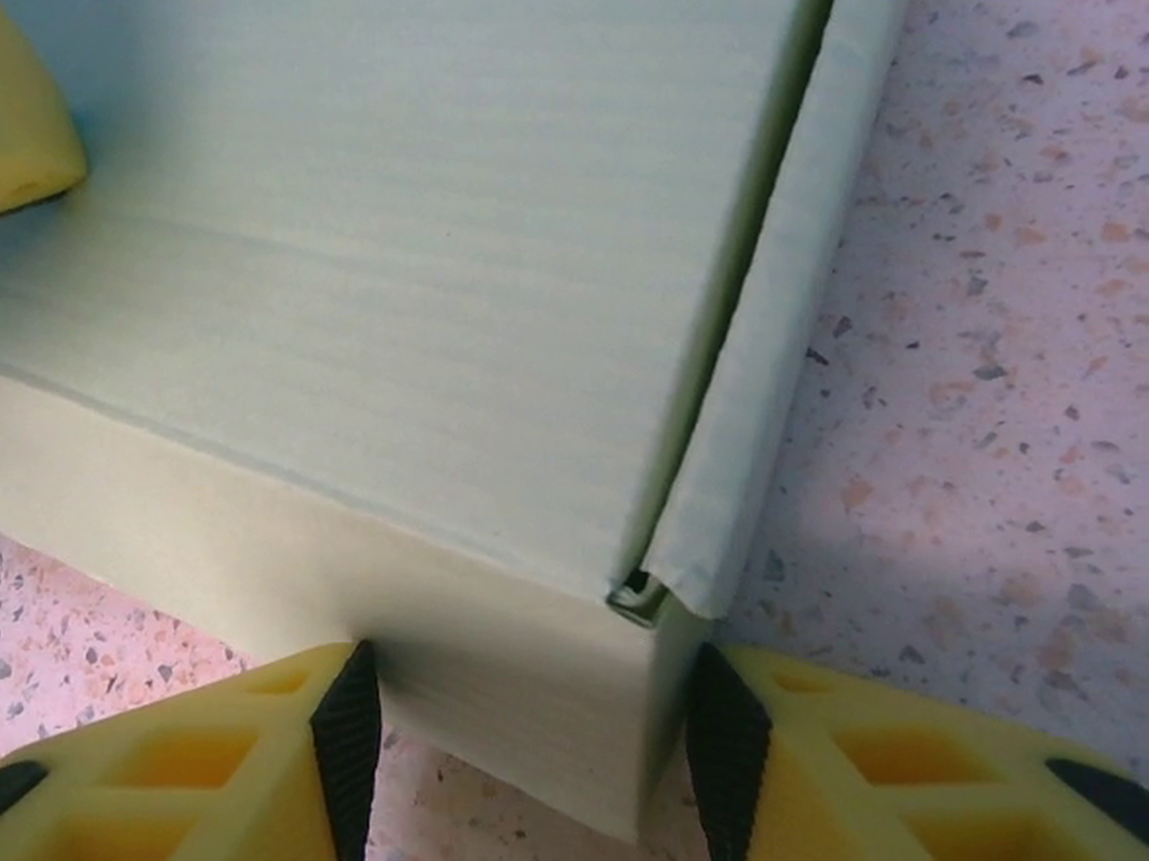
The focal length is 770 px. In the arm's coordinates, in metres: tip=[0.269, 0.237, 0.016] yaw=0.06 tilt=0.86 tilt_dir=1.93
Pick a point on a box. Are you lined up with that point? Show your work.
Box: at (399, 342)
Where the gripper would land, going straight down: (538, 684)
Offset right in the image ≈ -0.003 m
Offset up in the image ≈ 0.032 m
Image right, in the arm's axes = (cos(yaw), sin(yaw)) = (cos(0.06), sin(0.06)) = (0.998, 0.060)
Image up, in the arm's axes = (-sin(yaw), cos(yaw)) = (-0.060, 0.998)
Move = offset right * image right + offset up * image up = -0.003 * (0.998, 0.060) + 0.032 * (-0.060, 0.998) = (-0.005, 0.032) m
New position = tip + move = (0.269, 0.237) + (-0.005, 0.032) = (0.264, 0.269) m
Distance to move = sqrt((-0.005)^2 + 0.032^2) = 0.032 m
Lined up (within 0.02 m)? 0.032 >= 0.02, so no
